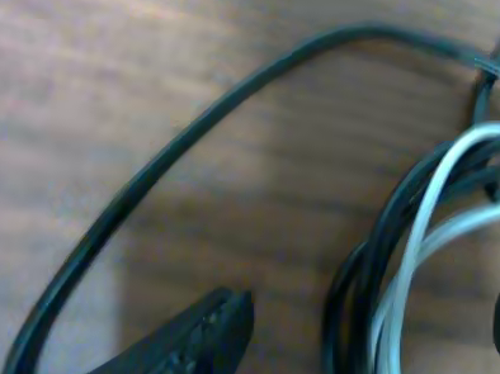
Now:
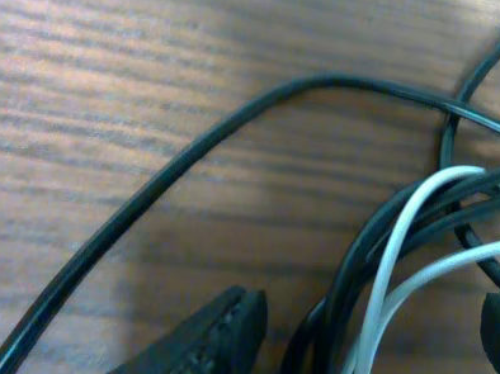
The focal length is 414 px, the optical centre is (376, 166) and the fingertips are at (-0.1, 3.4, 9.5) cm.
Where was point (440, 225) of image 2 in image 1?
[471, 181]
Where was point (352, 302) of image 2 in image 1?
[391, 247]
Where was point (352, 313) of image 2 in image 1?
[390, 258]
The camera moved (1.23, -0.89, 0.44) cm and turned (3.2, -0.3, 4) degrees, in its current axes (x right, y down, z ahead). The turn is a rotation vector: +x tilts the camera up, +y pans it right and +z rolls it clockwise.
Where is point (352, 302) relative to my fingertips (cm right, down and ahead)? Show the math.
In image 1: (391, 247)
Lens distortion: small
Without the rotation = (391, 247) rotated by (-3.2, 0.3, -4) degrees = (400, 270)
Parallax in x = 400 - 352 = 48 px
Pixels from centre = 400 - 376 = 24 px
Depth = (focal length · move right - pixels from centre · move ahead) / parallax = (414 · 1.23 - 24 · 0.44) / 48 = (509.22 - 10.56) / 48 = 498.66 / 48 = 10.4 cm
Right of the camera = (x - centre x) · depth / focal length = (352 - 376) · 10.4 / 414 = -0.6 cm
Down from the camera = (y - centre y) · depth / focal length = (302 - 166) · 10.4 / 414 = 3.4 cm
Offset = (right, down, depth) - fingertips = (-0.6, 3.4, 10.4) - (-0.1, 3.4, 9.5) = (-0.5, 0.0, 0.9) cm
Between the fingers? maybe
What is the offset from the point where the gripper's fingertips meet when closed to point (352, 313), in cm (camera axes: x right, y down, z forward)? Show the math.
In image 1: (390, 258)
Lens distortion: small
Without the rotation = (390, 258) rotated by (-3.2, 0.3, -4) degrees = (400, 281)
Parallax in x = 400 - 352 = 48 px
Pixels from centre = 400 - 376 = 24 px
Depth = (focal length · move right - pixels from centre · move ahead) / parallax = (414 · 1.23 - 24 · 0.44) / 48 = (509.22 - 10.56) / 48 = 498.66 / 48 = 10.4 cm
Right of the camera = (x - centre x) · depth / focal length = (352 - 376) · 10.4 / 414 = -0.6 cm
Down from the camera = (y - centre y) · depth / focal length = (313 - 166) · 10.4 / 414 = 3.7 cm
Offset = (right, down, depth) - fingertips = (-0.6, 3.7, 10.4) - (-0.1, 3.4, 9.5) = (-0.5, 0.3, 0.9) cm
Between the fingers? maybe
